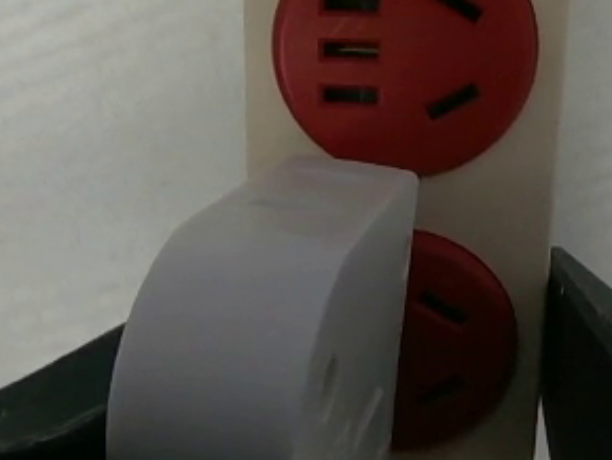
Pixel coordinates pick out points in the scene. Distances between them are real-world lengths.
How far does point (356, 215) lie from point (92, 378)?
33 millimetres

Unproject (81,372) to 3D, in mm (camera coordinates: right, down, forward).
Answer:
(-24, 15, 94)

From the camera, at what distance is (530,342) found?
128mm

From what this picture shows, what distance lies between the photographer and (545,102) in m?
0.115

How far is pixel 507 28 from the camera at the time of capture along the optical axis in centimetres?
10.9

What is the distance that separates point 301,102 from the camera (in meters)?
0.116

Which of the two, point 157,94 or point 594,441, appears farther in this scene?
point 157,94

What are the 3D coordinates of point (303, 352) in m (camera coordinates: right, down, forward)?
(0.000, 0.011, 0.074)

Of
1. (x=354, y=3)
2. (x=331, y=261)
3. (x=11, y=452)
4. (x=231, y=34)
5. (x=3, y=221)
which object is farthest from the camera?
(x=3, y=221)

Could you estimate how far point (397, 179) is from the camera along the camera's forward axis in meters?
0.110

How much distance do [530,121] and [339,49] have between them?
29mm

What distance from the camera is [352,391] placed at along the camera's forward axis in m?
0.092

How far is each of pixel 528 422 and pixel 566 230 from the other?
0.137ft

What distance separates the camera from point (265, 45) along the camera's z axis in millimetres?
118

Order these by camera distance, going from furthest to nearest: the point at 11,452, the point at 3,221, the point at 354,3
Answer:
the point at 3,221, the point at 354,3, the point at 11,452

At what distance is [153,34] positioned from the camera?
0.156 meters

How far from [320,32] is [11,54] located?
2.98 inches

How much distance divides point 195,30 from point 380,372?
0.079 m

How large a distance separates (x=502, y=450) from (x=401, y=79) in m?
0.063

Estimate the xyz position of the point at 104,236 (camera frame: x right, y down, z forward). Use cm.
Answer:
(-4.0, 0.1, 17.2)

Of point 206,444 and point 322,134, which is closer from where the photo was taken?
point 206,444

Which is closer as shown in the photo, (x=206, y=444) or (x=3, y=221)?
(x=206, y=444)

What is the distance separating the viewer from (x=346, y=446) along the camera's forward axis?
0.299ft
